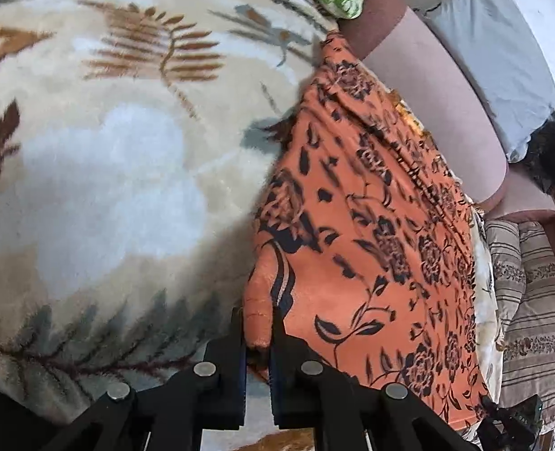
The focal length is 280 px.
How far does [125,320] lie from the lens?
100 millimetres

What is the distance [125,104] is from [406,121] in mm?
507

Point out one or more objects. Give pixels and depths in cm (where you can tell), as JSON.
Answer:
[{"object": "pink bolster", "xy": [433, 83], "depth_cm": 54.5}, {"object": "grey pillow", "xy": [491, 61]}, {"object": "orange cloth", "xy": [370, 242], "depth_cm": 22.8}, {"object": "leaf-patterned blanket", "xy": [82, 186], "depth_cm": 10.2}]

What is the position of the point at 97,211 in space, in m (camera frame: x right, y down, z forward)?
(-0.079, -0.007, 0.103)

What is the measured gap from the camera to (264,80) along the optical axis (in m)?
0.232

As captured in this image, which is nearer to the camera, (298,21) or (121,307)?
(121,307)

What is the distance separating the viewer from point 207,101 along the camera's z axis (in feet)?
0.551

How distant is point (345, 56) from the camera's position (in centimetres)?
33.9

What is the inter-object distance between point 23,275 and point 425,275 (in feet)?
1.152

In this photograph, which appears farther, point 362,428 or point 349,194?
point 349,194

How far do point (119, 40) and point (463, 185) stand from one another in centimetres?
91.1

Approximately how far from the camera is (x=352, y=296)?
18.8cm

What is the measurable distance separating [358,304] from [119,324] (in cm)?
15.8

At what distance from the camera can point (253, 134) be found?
0.188 metres

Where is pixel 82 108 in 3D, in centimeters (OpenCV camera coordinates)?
(-10.3, -6.6, 11.2)

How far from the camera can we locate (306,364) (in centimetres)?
7.3

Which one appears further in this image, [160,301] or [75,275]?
[160,301]

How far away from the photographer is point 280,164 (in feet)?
0.618
